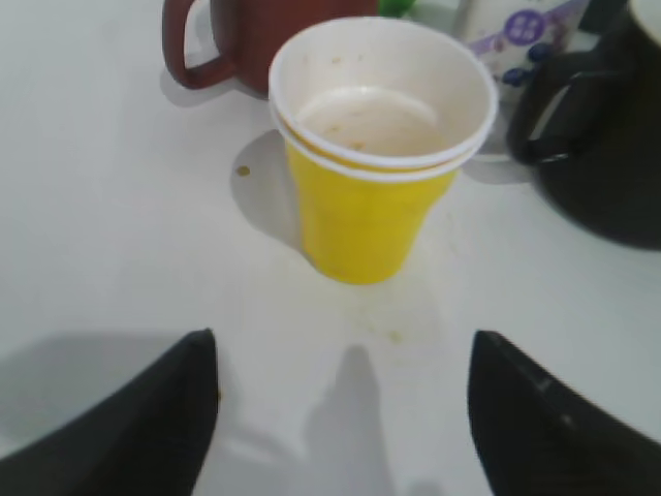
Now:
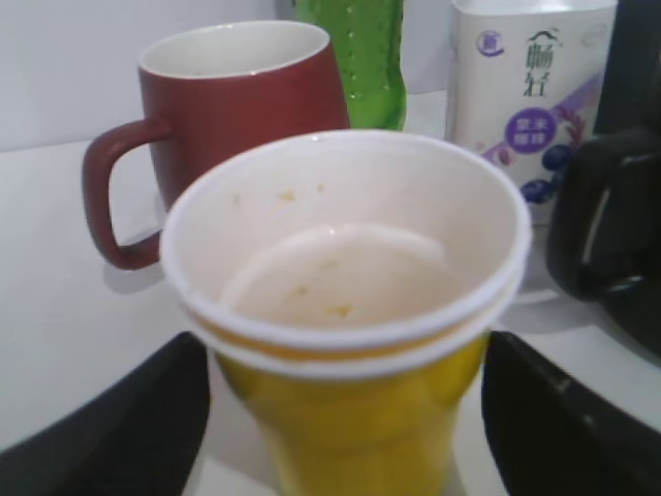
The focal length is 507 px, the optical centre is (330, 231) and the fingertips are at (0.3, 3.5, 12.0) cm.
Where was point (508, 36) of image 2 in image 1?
out of view
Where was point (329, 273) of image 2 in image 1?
[356, 119]
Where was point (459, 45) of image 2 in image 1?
out of view
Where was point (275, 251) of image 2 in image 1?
[323, 98]
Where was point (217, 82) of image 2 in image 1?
out of view
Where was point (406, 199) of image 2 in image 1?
[418, 78]
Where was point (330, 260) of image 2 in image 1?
[358, 111]
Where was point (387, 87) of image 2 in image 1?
out of view
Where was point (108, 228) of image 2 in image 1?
[181, 54]
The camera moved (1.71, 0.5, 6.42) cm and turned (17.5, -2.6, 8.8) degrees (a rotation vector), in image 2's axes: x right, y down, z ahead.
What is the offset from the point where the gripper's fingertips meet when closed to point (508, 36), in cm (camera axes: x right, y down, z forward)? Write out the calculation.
Same point in image 1: out of view, so can't triangulate
Depth ≈ 18.2 cm
Right of the camera = (x − centre x) × depth ÷ focal length = (508 − 330) × 18.2 ÷ 507 = 6.4 cm
Down from the camera = (y − centre y) × depth ÷ focal length = (36 − 231) × 18.2 ÷ 507 = -7.0 cm
Offset = (right, down, depth) − fingertips = (6.4, -7.0, 18.2) − (0.3, 3.5, 12.0) = (6.1, -10.5, 6.2) cm
Would the fingertips close on that exact spot? no
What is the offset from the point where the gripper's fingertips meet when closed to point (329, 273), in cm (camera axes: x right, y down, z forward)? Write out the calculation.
Same point in image 1: (356, 119)
Lens distortion: small
Without the rotation = (356, 119) rotated by (-17.5, 2.6, -8.8) degrees = (373, 271)
Disparity in x = 373 − 329 = 44 px
Pixels from centre = 373 − 330 = 43 px
Depth = (focal length × move right − pixels from centre × move ahead) ÷ disparity = (507 × 1.71 − 43 × 6.42) ÷ 44 = (866.97 − 276.06) ÷ 44 = 590.91 ÷ 44 = 13.4 cm
Right of the camera = (x − centre x) × depth ÷ focal length = (329 − 330) × 13.4 ÷ 507 = 0.0 cm
Down from the camera = (y − centre y) × depth ÷ focal length = (273 − 231) × 13.4 ÷ 507 = 1.1 cm
Offset = (right, down, depth) − fingertips = (0.0, 1.1, 13.4) − (0.3, 3.5, 12.0) = (-0.3, -2.4, 1.4) cm
Would the fingertips close on that exact spot? no
